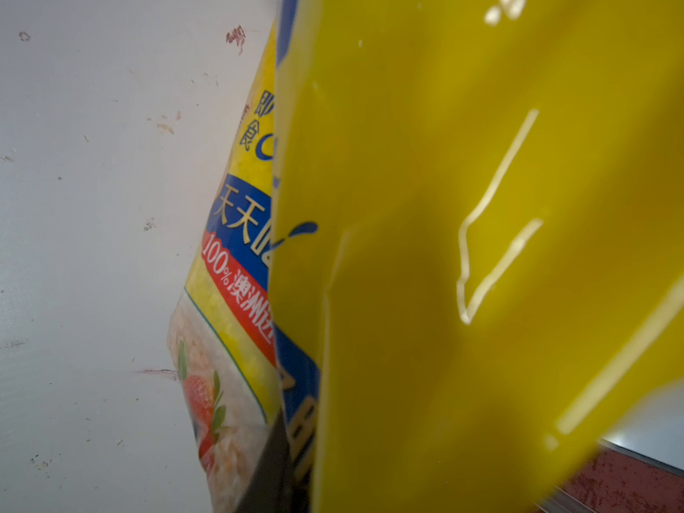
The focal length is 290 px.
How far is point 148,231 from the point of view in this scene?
178mm

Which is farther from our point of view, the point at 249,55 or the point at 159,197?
the point at 249,55

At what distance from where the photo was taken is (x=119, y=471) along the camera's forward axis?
18.6 centimetres

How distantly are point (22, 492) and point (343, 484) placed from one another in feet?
0.751

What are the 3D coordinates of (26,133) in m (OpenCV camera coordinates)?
(-0.170, -0.062, 0.136)

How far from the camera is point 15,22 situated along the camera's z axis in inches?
5.05

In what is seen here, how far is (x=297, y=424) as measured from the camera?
0.069m

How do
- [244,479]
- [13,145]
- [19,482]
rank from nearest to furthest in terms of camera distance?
1. [244,479]
2. [13,145]
3. [19,482]

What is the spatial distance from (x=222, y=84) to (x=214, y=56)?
1.7 cm

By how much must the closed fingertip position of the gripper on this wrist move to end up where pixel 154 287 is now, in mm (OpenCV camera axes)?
(-119, -29, 89)

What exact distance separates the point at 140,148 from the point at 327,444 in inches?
7.55

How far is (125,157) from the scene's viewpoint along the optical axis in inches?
6.48

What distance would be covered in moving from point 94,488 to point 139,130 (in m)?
0.223

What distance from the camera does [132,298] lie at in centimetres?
17.7

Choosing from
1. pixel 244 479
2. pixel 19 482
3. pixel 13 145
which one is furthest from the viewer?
pixel 19 482

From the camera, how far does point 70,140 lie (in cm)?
14.7

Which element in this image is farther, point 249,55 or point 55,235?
point 249,55

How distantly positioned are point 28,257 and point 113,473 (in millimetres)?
145

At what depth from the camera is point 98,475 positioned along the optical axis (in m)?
0.179

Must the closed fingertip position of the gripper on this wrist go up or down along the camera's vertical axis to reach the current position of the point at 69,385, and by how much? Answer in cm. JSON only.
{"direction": "down", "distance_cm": 2.6}

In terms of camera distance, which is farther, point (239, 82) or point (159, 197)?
point (239, 82)

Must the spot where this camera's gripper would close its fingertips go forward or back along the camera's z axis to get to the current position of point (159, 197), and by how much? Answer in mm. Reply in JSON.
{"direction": "forward", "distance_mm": 84}

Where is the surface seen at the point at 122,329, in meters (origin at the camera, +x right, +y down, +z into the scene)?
(-0.145, 0.045, 0.176)

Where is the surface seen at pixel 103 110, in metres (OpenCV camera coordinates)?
(-0.142, -0.081, 0.155)

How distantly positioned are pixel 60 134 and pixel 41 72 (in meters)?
0.030

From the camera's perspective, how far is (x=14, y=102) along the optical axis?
0.432ft

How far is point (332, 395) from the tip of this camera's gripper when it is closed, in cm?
3.2
